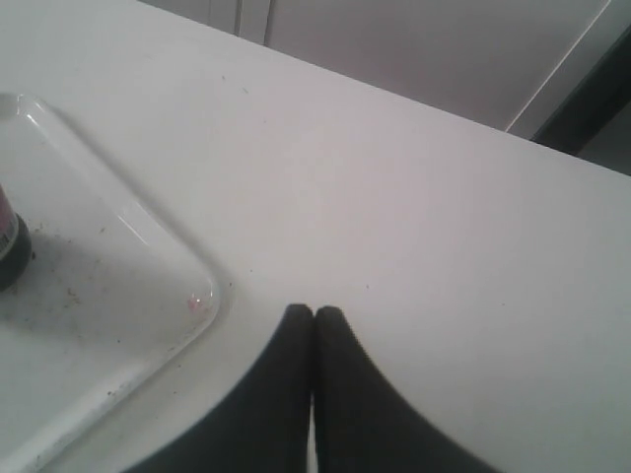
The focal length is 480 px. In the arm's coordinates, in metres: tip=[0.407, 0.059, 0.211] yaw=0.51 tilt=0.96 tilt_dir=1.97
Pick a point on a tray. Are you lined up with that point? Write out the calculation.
Tray: at (112, 295)
Going straight down, the gripper lands at: (251, 465)
Error right in the image ≈ -0.100 m
Error up in the image ≈ 0.100 m
Image right, in the arm's axes = (cos(yaw), sin(yaw)) = (cos(0.51), sin(0.51)) = (0.873, 0.488)
Image up, in the arm's axes = (-sin(yaw), cos(yaw)) = (-0.488, 0.873)
Move = error right · image right + error up · image up = -0.100 · (0.873, 0.488) + 0.100 · (-0.488, 0.873) = (-0.136, 0.038) m
New position = tip + move = (0.407, 0.059) + (-0.136, 0.038) = (0.271, 0.097) m
Distance to move = √((-0.136)² + 0.038²) = 0.141 m
Lined up (within 0.02 m)? 0.141 ≥ 0.02, so no
